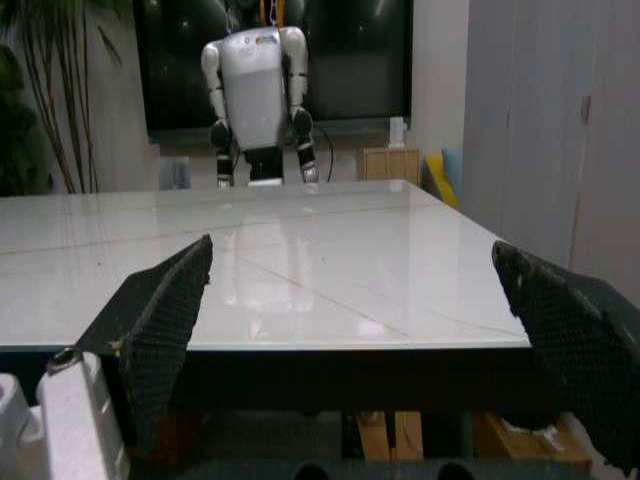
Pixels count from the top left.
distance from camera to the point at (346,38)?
2239 millimetres
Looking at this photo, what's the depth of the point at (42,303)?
283 millimetres
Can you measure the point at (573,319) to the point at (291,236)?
373 millimetres
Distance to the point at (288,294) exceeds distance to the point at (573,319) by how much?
193 millimetres
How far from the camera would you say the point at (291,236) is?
443 millimetres
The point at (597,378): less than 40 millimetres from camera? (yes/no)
no
